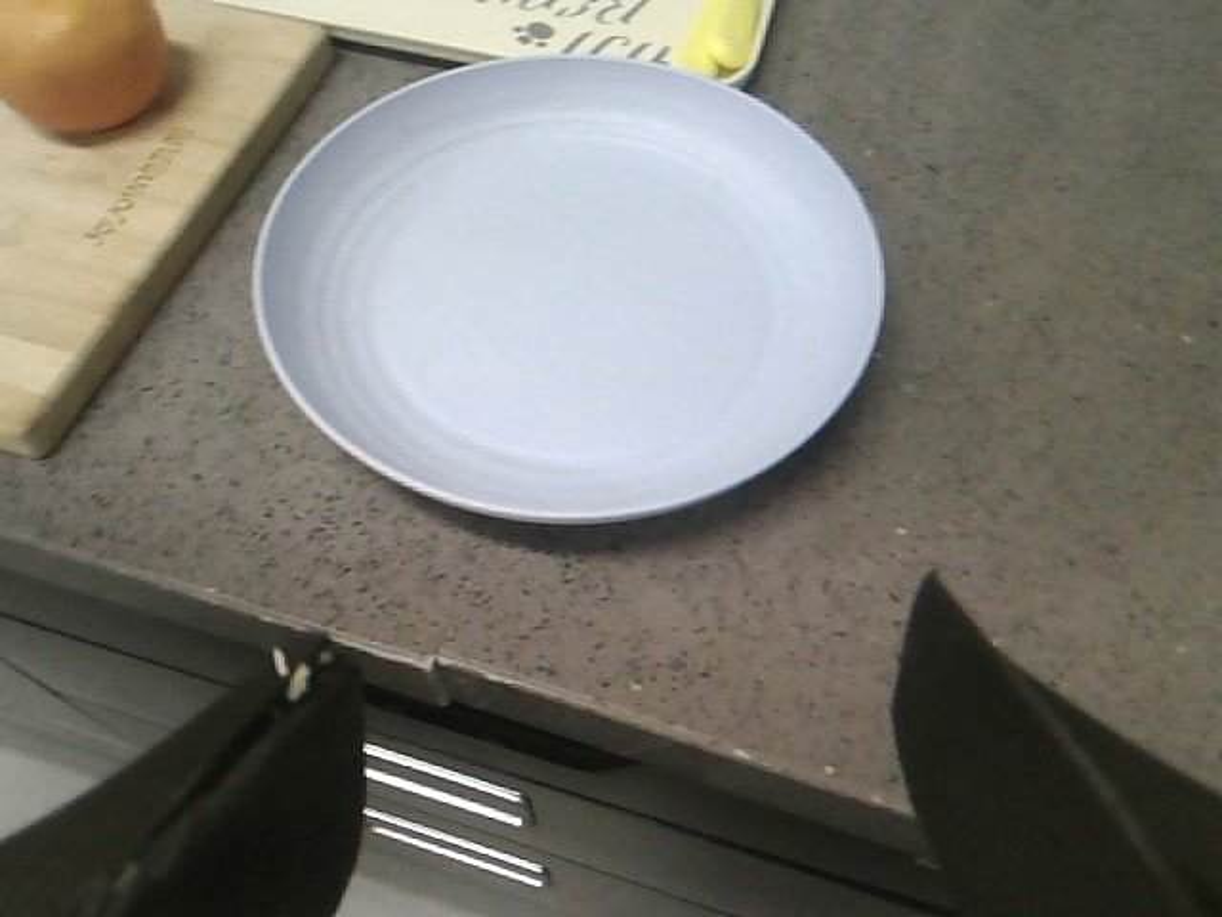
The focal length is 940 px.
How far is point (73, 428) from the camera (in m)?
0.336
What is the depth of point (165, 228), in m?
0.369
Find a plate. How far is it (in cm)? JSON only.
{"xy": [575, 287], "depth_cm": 37.1}
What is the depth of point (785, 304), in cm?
36.2
